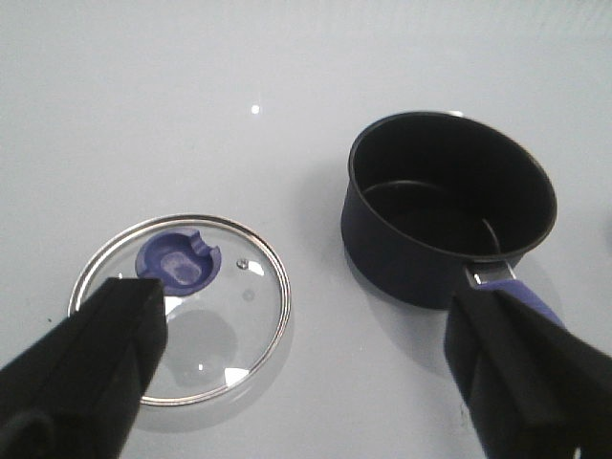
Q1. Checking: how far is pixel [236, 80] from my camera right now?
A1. Around 61.4 centimeters.

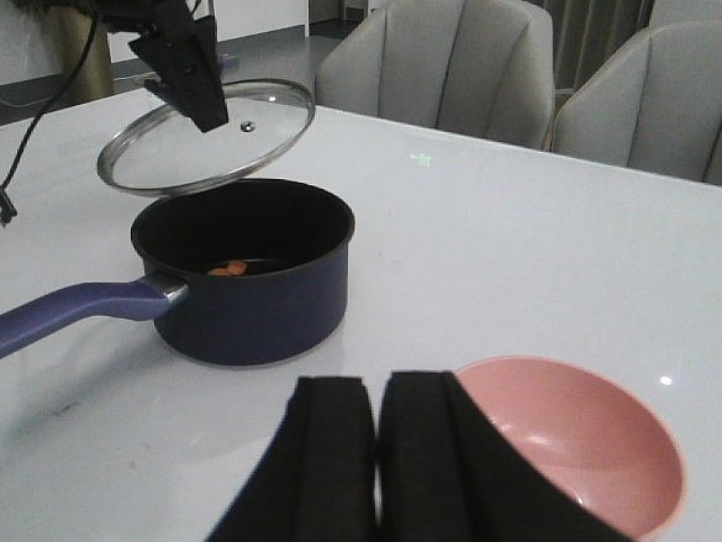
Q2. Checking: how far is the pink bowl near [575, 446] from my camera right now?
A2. Around 37.5 centimeters.

